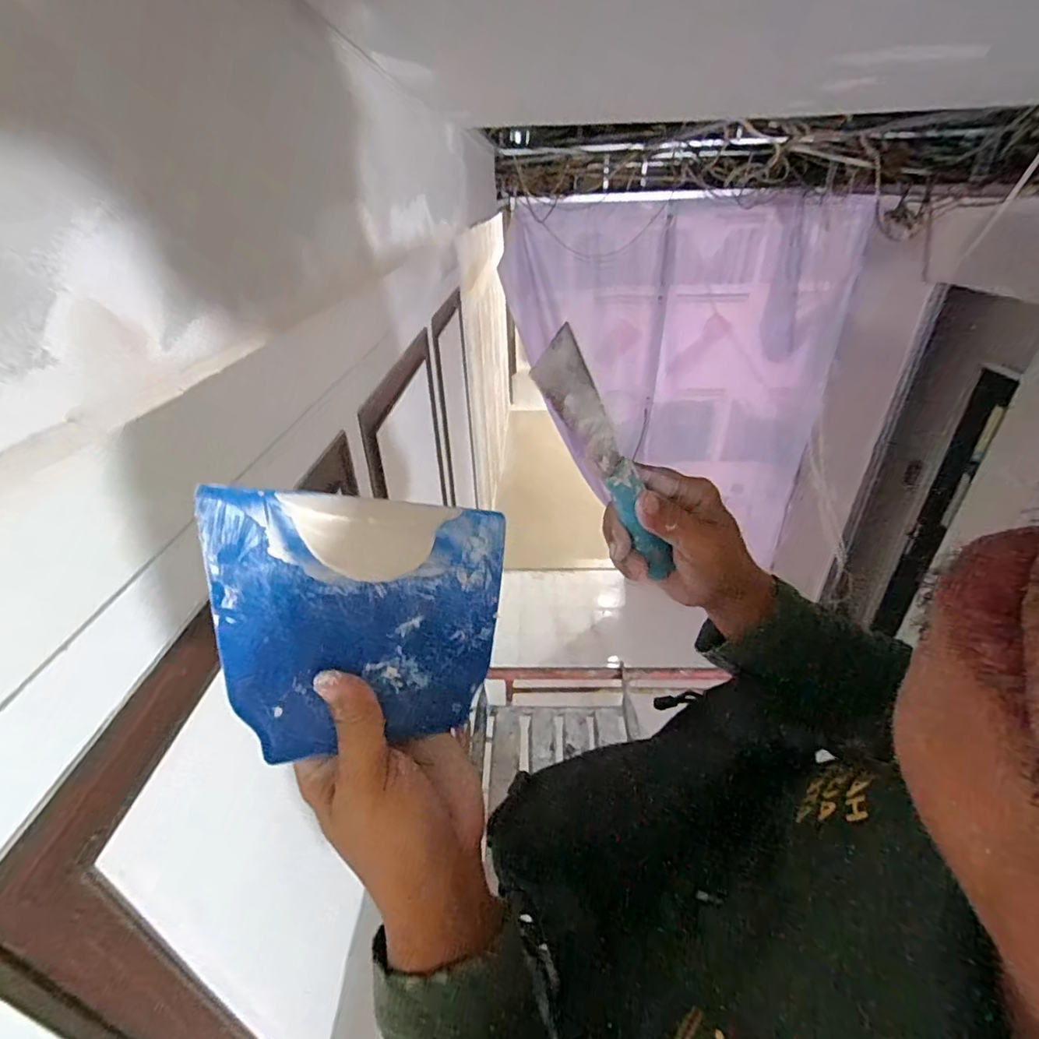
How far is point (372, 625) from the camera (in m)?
0.276
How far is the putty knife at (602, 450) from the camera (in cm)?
32.6
